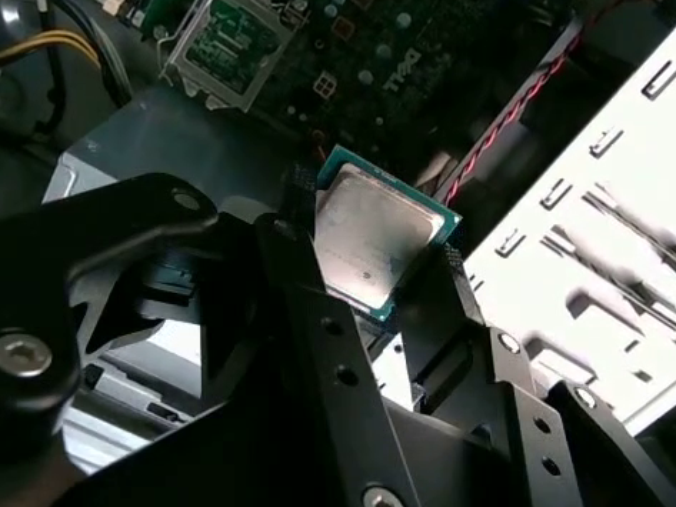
The socket at pixel 230,32 is how far from the camera? Use a full sentence. The socket at pixel 230,32 has a depth from the camera of 0.314 m.
the camera and the cpu at pixel 373,239 less than 0.3 m apart? Answer yes or no. Yes
How far from the camera would you say the pale perforated metal case wall at pixel 652,212 is? Use a full sentence. The pale perforated metal case wall at pixel 652,212 appears at a camera distance of 0.376 m.
Which one's further back, the spot at pixel 593,430 or the spot at pixel 156,16? Use a full sentence. Between the spot at pixel 593,430 and the spot at pixel 156,16, the greater distance from the camera belongs to the spot at pixel 156,16.
the camera and the spot at pixel 368,384 less than 0.1 m apart? Answer yes or no. Yes
Is the spot at pixel 498,274 nearer the camera than the spot at pixel 589,366, or is it the reverse? Use a full sentence. From the camera's viewpoint, the closer of the spot at pixel 498,274 and the spot at pixel 589,366 is the spot at pixel 498,274.
Guess how far the spot at pixel 592,246 is from the lens. Use a full sentence. Looking through the camera, the spot at pixel 592,246 is about 0.386 m away.
How far back from the lens is the spot at pixel 435,362? Use a full sentence. Along the camera's viewing axis, the spot at pixel 435,362 is 0.132 m out.
